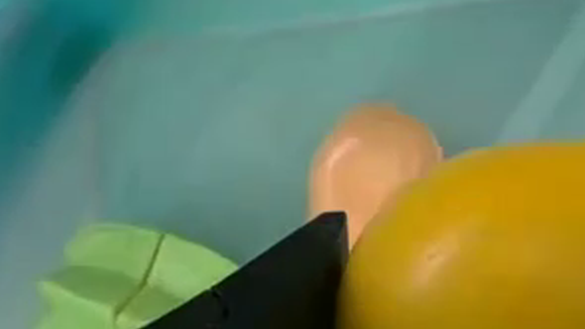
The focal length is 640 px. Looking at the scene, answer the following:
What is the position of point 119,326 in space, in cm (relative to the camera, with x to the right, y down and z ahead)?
(-4.5, 4.3, 18.9)

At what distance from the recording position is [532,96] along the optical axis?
0.21 metres

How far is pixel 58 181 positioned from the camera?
0.827ft

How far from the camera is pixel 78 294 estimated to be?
192 mm

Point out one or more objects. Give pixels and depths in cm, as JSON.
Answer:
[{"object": "yellow toy lemon", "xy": [512, 290], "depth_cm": 7.2}]

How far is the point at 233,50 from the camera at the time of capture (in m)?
0.24

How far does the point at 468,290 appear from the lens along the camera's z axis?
0.238ft

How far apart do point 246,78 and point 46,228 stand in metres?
0.09

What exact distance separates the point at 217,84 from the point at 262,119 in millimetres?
22

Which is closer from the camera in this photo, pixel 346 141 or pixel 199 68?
pixel 346 141

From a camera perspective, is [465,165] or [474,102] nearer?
[465,165]

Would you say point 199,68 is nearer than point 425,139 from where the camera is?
No

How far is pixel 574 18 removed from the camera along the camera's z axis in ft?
0.69

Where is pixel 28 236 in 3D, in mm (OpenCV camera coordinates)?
(-90, 25, 251)

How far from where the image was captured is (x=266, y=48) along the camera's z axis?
24.0cm

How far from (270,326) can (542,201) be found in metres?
0.03

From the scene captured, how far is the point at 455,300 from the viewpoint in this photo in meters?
0.07
